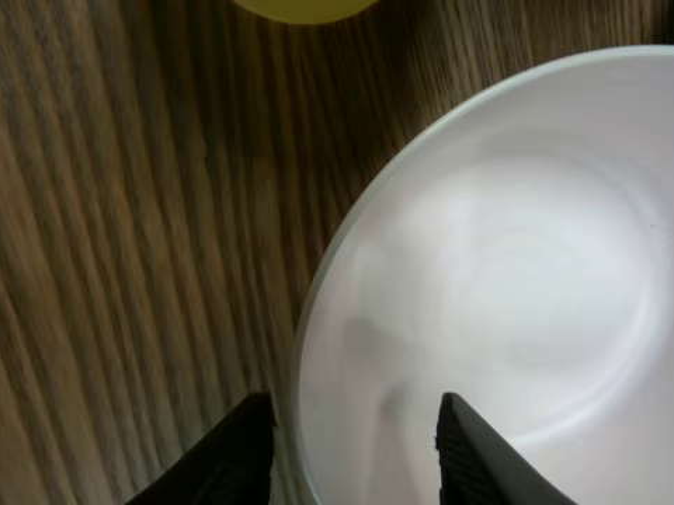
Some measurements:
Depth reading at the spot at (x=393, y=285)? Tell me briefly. Roughly 4.8 inches from the viewpoint.
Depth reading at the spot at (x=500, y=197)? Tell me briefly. Roughly 4.6 inches from the viewpoint.
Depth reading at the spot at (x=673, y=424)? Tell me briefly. Roughly 4.7 inches from the viewpoint.
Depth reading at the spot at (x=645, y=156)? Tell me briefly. Roughly 4.1 inches from the viewpoint.
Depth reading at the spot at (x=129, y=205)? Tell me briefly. Roughly 4.7 inches from the viewpoint.
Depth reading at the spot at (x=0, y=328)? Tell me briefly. Roughly 4.9 inches from the viewpoint.
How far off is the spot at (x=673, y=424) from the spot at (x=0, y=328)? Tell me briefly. It comes to 7.2 inches.
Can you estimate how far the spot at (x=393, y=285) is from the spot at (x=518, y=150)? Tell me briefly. It comes to 1.8 inches.
